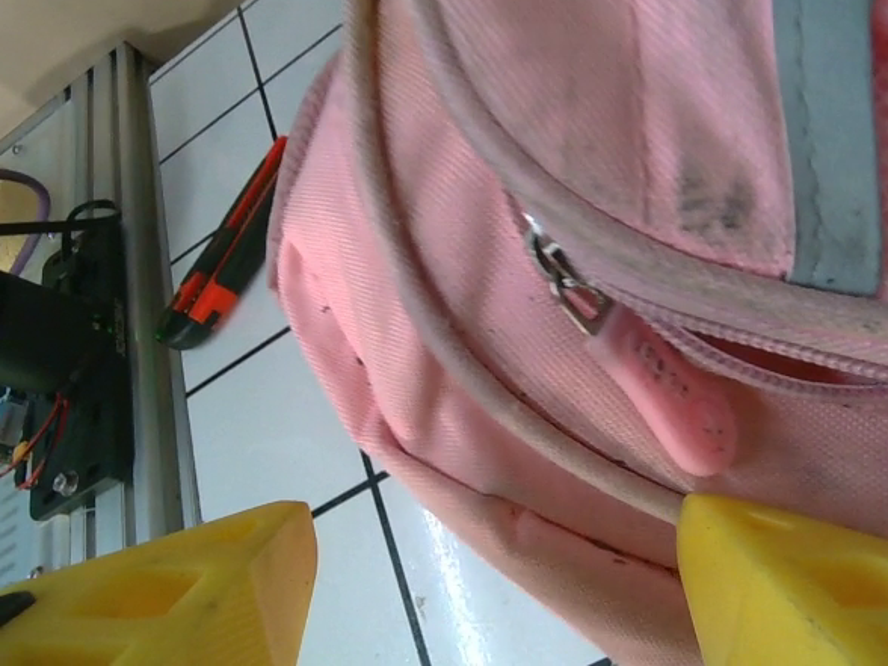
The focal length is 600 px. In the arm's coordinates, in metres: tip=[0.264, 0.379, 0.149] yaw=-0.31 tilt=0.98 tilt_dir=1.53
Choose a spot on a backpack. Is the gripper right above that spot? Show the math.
Backpack: at (603, 91)
Spot straight below the gripper: (534, 540)
Error right in the image ≈ 0.030 m
Error up in the image ≈ 0.044 m
Image right, in the arm's axes = (cos(yaw), sin(yaw)) = (cos(-0.31), sin(-0.31)) = (0.952, -0.305)
Image up, in the arm's axes = (-sin(yaw), cos(yaw)) = (0.305, 0.952)
Move = error right * image right + error up * image up = 0.030 * (0.952, -0.305) + 0.044 * (0.305, 0.952) = (0.042, 0.033) m
New position = tip + move = (0.264, 0.379) + (0.042, 0.033) = (0.306, 0.412) m
Length of the move = sqrt(0.042^2 + 0.033^2) = 0.053 m
Lined up (within 0.02 m)? 0.053 >= 0.02, so no
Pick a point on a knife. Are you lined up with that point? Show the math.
Knife: at (227, 252)
Spot straight below the gripper: (534, 540)
Error right in the image ≈ -0.209 m
Error up in the image ≈ 0.174 m
Image right, in the arm's axes = (cos(yaw), sin(yaw)) = (cos(-0.31), sin(-0.31)) = (0.952, -0.305)
Image up, in the arm's axes = (-sin(yaw), cos(yaw)) = (0.305, 0.952)
Move = error right * image right + error up * image up = -0.209 * (0.952, -0.305) + 0.174 * (0.305, 0.952) = (-0.146, 0.229) m
New position = tip + move = (0.264, 0.379) + (-0.146, 0.229) = (0.118, 0.608) m
Length of the move = sqrt((-0.146)^2 + 0.229^2) = 0.272 m
Lined up (within 0.02 m)? 0.272 >= 0.02, so no
